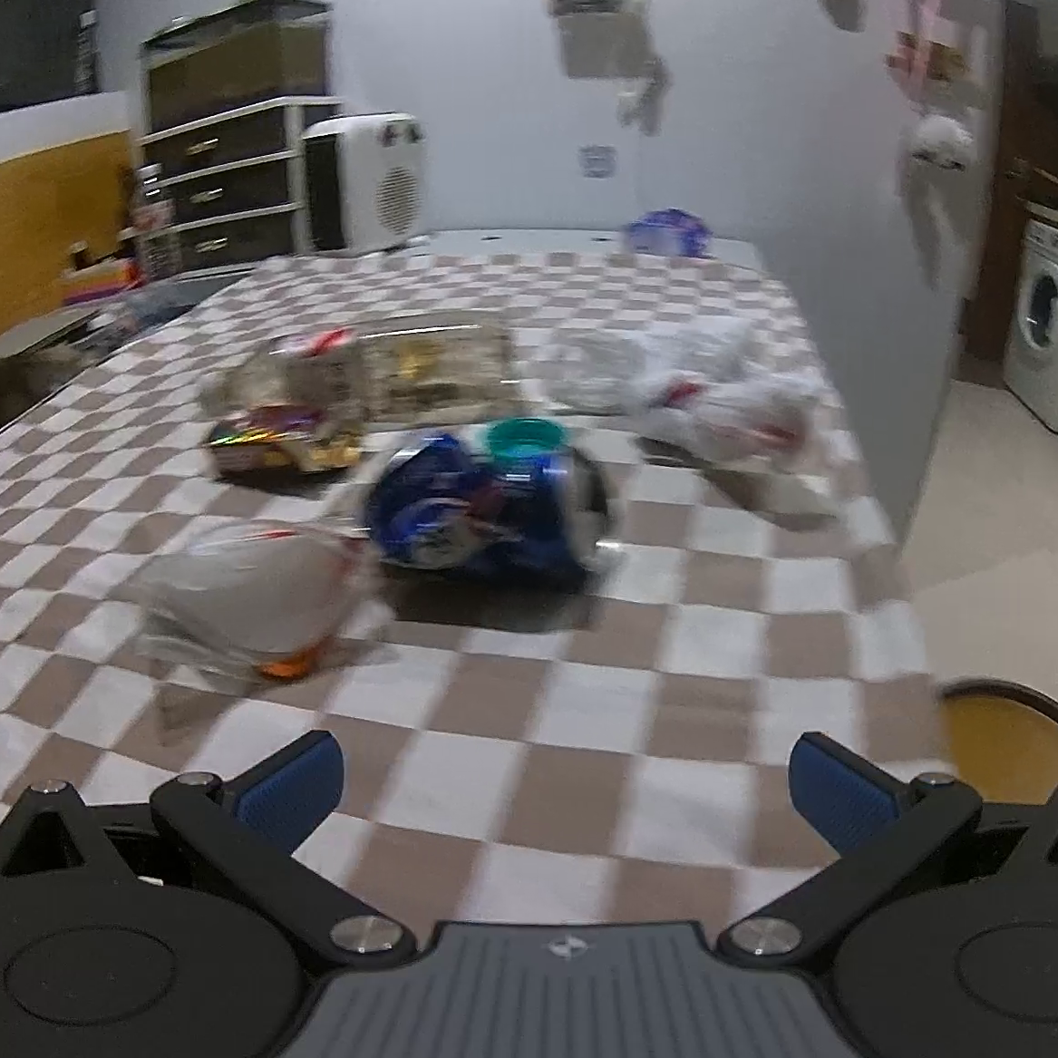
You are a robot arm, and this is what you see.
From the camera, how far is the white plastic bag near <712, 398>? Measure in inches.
13.8
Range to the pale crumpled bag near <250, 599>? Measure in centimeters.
24.6
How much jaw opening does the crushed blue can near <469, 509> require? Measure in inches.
1.8
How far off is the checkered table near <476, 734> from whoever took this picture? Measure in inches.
9.0
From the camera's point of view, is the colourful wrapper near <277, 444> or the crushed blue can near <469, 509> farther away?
colourful wrapper
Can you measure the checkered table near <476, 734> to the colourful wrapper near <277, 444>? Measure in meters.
0.225
